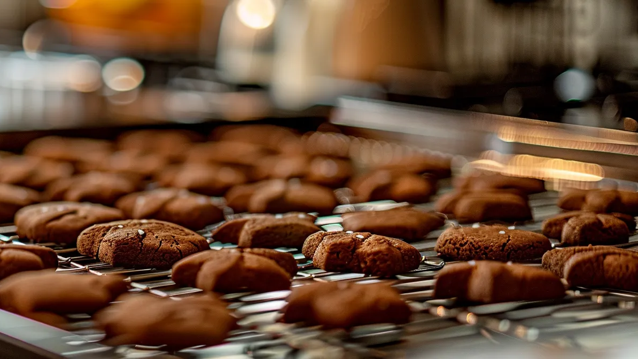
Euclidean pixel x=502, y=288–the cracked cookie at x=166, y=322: 5 inches
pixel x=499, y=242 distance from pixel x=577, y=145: 9 inches
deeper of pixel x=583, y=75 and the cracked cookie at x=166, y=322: pixel x=583, y=75
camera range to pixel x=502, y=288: 21 inches
